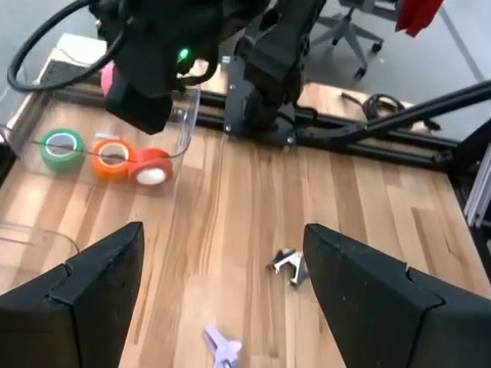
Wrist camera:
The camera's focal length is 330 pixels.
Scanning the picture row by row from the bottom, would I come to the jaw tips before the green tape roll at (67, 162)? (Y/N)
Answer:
Y
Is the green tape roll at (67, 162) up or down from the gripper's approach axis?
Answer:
down
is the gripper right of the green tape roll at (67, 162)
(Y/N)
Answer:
Y
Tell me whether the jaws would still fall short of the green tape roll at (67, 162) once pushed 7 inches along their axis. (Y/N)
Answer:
Y
